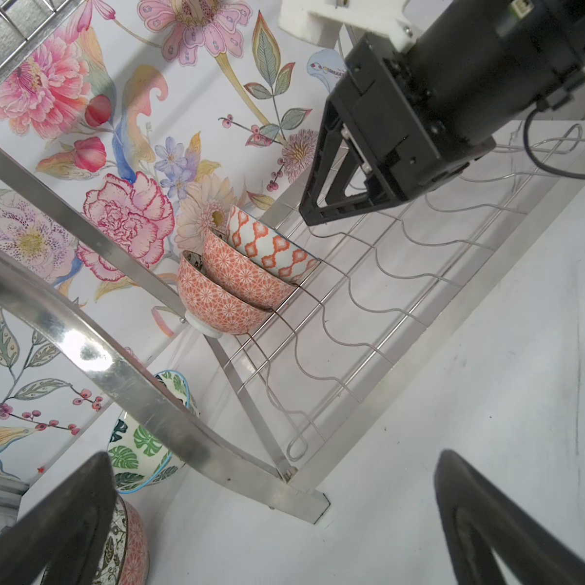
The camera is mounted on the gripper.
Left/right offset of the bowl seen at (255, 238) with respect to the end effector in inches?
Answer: 0.8 inches to the left
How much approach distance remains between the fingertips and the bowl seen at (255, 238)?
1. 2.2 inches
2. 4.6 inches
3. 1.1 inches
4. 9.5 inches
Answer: 4
